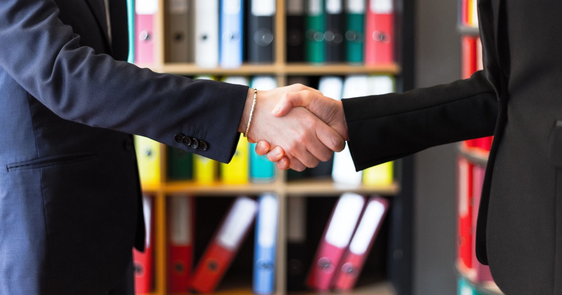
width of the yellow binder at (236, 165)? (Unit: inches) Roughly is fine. 3 in, roughly.
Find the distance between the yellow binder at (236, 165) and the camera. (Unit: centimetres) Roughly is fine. Somewhere near 220 cm.
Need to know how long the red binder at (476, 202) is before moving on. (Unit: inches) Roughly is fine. Somewhere around 12 in.
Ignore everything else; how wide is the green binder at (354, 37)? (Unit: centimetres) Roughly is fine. Close to 6 cm.
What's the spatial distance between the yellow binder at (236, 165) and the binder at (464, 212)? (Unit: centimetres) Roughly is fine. Straight line: 73 cm.
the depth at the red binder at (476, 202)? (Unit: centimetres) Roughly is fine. It's roughly 185 cm from the lens.
